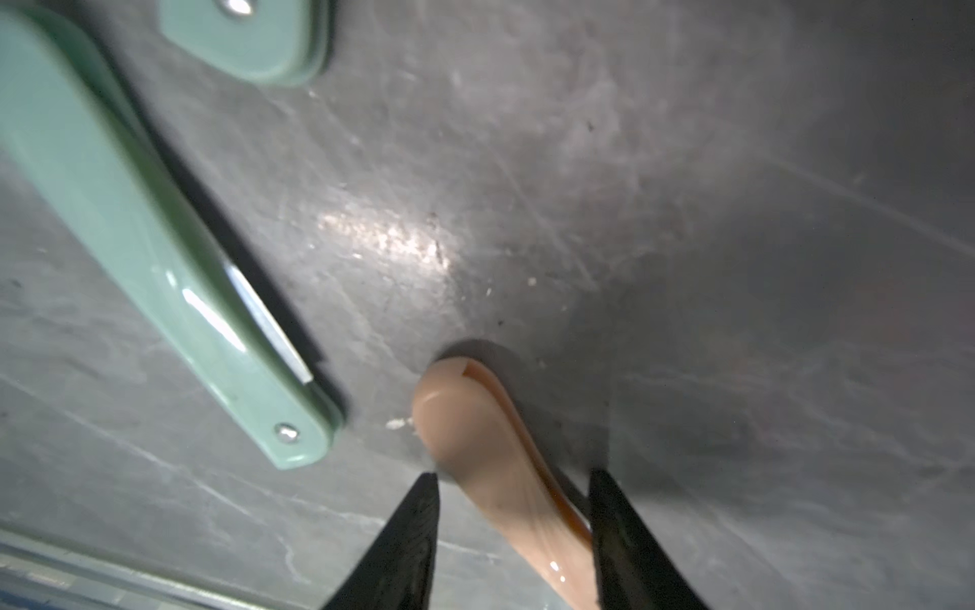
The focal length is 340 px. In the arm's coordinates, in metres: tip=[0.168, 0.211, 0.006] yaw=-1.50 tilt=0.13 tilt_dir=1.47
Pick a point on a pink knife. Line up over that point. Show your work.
Pink knife: at (474, 438)
Spot straight below the gripper: (503, 492)
Error right in the image ≈ -0.006 m
Error up in the image ≈ 0.024 m
Image right, in the arm's axes = (cos(yaw), sin(yaw)) = (cos(-1.50), sin(-1.50)) = (0.071, -0.997)
Image up, in the arm's axes = (-sin(yaw), cos(yaw)) = (0.997, 0.071)
Move = error right × image right + error up × image up = -0.006 × (0.071, -0.997) + 0.024 × (0.997, 0.071) = (0.024, 0.008) m
Target = tip + move = (0.168, 0.211) + (0.024, 0.008) = (0.192, 0.219) m
Length of the move = √(0.024² + 0.008²) = 0.025 m
Lined up already (within 0.02 m)? 0.025 ≥ 0.02, so no
